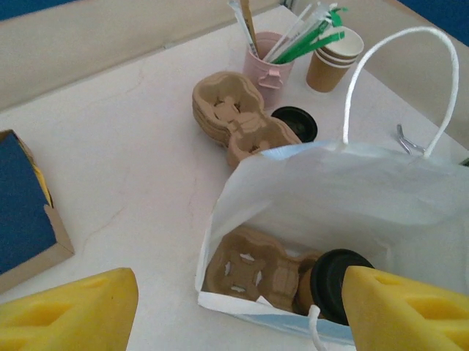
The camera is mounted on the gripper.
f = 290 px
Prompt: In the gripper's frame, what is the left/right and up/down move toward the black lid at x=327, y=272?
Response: You'd move 10.1 cm right and 16.5 cm down.

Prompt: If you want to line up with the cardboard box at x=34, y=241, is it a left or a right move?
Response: Left, that's it.

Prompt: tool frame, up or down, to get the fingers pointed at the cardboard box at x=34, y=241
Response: It's down in the gripper's frame.

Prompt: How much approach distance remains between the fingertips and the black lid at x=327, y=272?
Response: 17.3 cm from the fingertips.

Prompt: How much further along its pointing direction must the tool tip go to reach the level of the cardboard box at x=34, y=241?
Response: Close to 21.6 cm.

